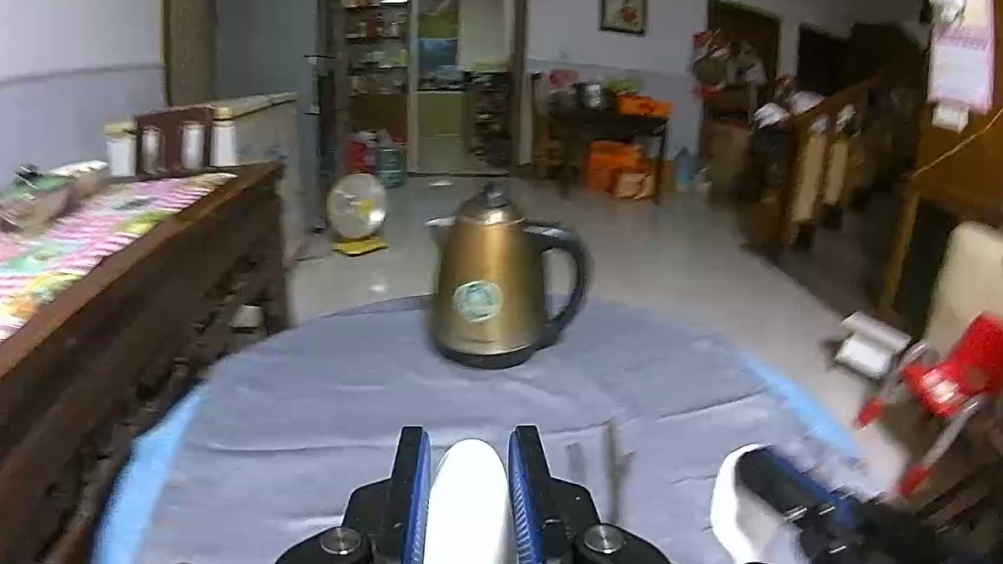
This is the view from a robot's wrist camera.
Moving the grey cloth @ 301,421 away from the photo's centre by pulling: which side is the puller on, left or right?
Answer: Left.
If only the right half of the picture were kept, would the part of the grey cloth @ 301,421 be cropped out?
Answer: Yes.
